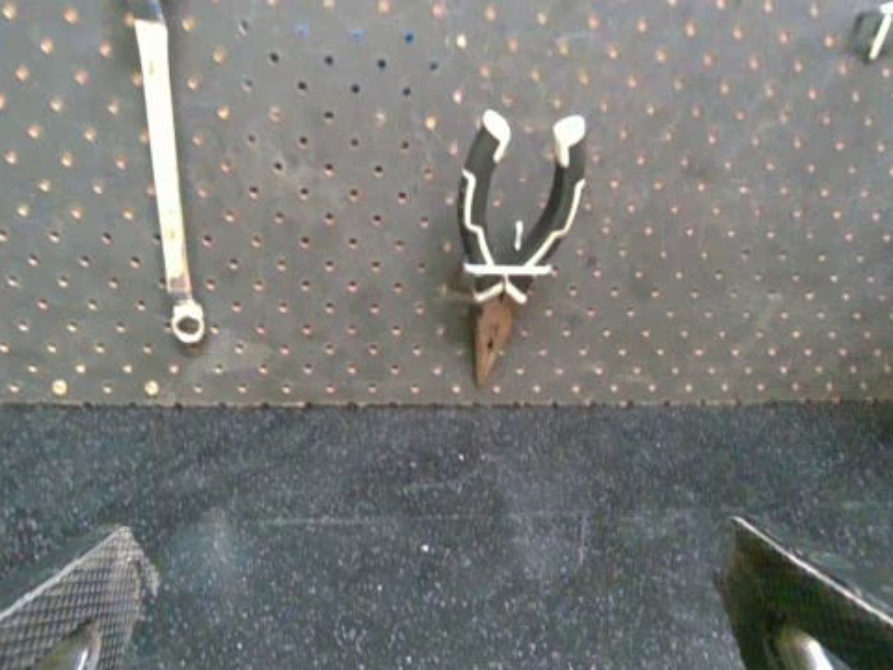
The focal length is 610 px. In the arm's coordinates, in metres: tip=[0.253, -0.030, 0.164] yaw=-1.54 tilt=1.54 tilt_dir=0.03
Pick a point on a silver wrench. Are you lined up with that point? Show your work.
Silver wrench: at (164, 170)
Where the gripper would land if it went straight down: below the picture
Error right in the picture ~ -0.138 m
Error up in the picture ~ 0.225 m
Picture right, in the arm's axes = (cos(yaw), sin(yaw)) = (cos(-1.54), sin(-1.54)) = (0.031, -1.000)
Picture up, in the arm's axes = (-sin(yaw), cos(yaw)) = (1.000, 0.031)
Move = error right * picture right + error up * picture up = -0.138 * (0.031, -1.000) + 0.225 * (1.000, 0.031) = (0.221, 0.145) m
New position = tip + move = (0.253, -0.030) + (0.221, 0.145) = (0.474, 0.115) m
Distance to move = sqrt(0.221**2 + 0.145**2) = 0.264 m
Lined up (within 0.02 m)? 0.264 >= 0.02, so no
